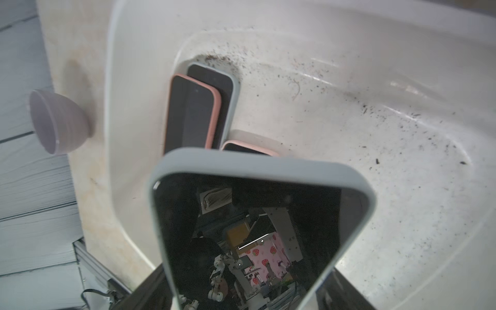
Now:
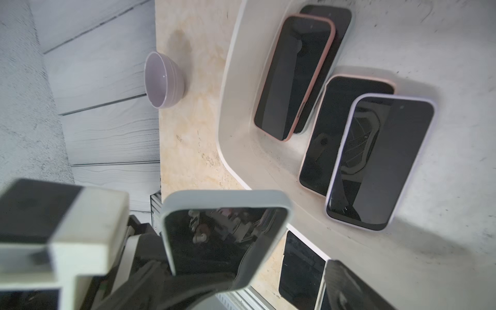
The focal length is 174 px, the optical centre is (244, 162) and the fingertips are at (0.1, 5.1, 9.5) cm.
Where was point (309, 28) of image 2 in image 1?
[195, 91]
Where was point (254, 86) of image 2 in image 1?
[155, 140]
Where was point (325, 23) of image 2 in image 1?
[207, 89]
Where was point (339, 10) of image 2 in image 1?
[222, 76]
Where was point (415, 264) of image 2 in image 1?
out of view
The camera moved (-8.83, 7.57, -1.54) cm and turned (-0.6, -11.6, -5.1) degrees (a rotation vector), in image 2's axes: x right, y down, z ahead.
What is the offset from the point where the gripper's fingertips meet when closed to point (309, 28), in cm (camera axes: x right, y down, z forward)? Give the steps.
Same point in image 1: (195, 91)
Lens distortion: small
Corrected for the turn = (195, 91) rotated by (0.6, 11.6, 5.1) degrees = (238, 89)
Parallax in x = 238 − 309 = -71 px
Pixels from centre = 238 − 244 = -6 px
Depth = (focal length × move right − pixels from centre × move ahead) / parallax = (174 × (-8.83) − (-6) × (-1.54)) / (-71) = (-1536.42 − 9.24) / (-71) = -1545.66 / (-71) = 21.8 cm
Right of the camera ≈ 8.2 cm
Down from the camera ≈ -15.7 cm
Offset = (right, down, depth) − fingertips = (8.2, -15.7, 21.8) − (0.1, 5.1, 9.5) = (8.1, -20.8, 12.3) cm
Between the fingers? no
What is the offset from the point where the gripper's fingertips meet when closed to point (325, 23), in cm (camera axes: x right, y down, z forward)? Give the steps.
Same point in image 1: (207, 89)
Lens distortion: small
Corrected for the turn = (207, 89) rotated by (0.6, 11.6, 5.1) degrees = (249, 87)
Parallax in x = 249 − 325 = -76 px
Pixels from centre = 249 − 244 = 5 px
Depth = (focal length × move right − pixels from centre × move ahead) / parallax = (174 × (-8.83) − 5 × (-1.54)) / (-76) = (-1536.42 − (-7.7)) / (-76) = -1528.72 / (-76) = 20.1 cm
Right of the camera ≈ 9.3 cm
Down from the camera ≈ -15.0 cm
Offset = (right, down, depth) − fingertips = (9.3, -15.0, 20.1) − (0.1, 5.1, 9.5) = (9.2, -20.1, 10.6) cm
Between the fingers? no
